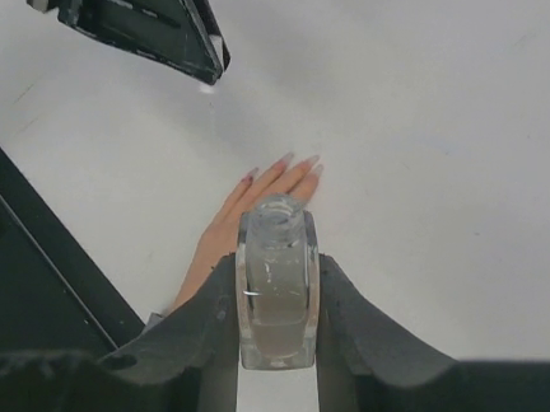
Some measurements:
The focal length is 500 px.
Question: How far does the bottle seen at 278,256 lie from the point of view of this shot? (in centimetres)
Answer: About 11.7cm.

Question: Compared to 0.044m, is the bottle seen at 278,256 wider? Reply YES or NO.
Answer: NO.

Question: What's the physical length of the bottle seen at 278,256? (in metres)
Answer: around 0.045m

